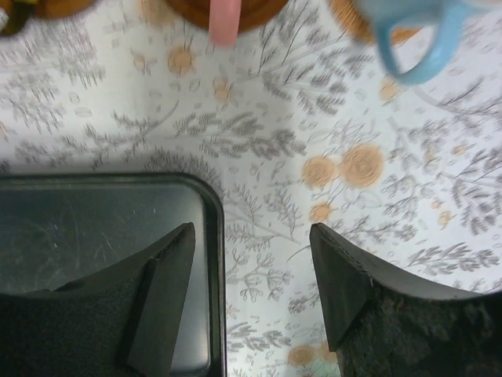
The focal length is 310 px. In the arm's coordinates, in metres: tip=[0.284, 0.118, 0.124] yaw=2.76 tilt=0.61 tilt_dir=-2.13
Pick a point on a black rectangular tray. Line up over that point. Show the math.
Black rectangular tray: pixel (68, 227)
Going straight down, the gripper lands at: (237, 177)
Error right in the picture ≈ -0.143 m
Error up in the picture ≈ -0.037 m
Picture right, in the arm's axes = (cos(yaw), sin(yaw)) = (cos(2.76), sin(2.76)) = (-0.928, 0.372)
Picture up, in the arm's axes = (-sin(yaw), cos(yaw)) = (-0.372, -0.928)
Move = error right * picture right + error up * picture up = -0.143 * (-0.928, 0.372) + (-0.037) * (-0.372, -0.928) = (0.146, -0.019) m
New position = tip + move = (0.284, 0.118) + (0.146, -0.019) = (0.430, 0.099) m
Distance to move = sqrt(0.146^2 + (-0.019)^2) = 0.147 m
Lined up before the move (within 0.02 m)? 0.147 >= 0.02, so no
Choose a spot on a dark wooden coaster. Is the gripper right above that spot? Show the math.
Dark wooden coaster: pixel (256, 12)
Going straight down, the gripper lands at: (237, 177)
Error right in the picture ≈ 0.015 m
Error up in the picture ≈ 0.124 m
Picture right, in the arm's axes = (cos(yaw), sin(yaw)) = (cos(2.76), sin(2.76)) = (-0.928, 0.372)
Picture up, in the arm's axes = (-sin(yaw), cos(yaw)) = (-0.372, -0.928)
Move = error right * picture right + error up * picture up = 0.015 * (-0.928, 0.372) + 0.124 * (-0.372, -0.928) = (-0.060, -0.109) m
New position = tip + move = (0.284, 0.118) + (-0.060, -0.109) = (0.224, 0.009) m
Distance to move = sqrt((-0.060)^2 + (-0.109)^2) = 0.124 m
Lined up (within 0.02 m)? 0.124 >= 0.02, so no
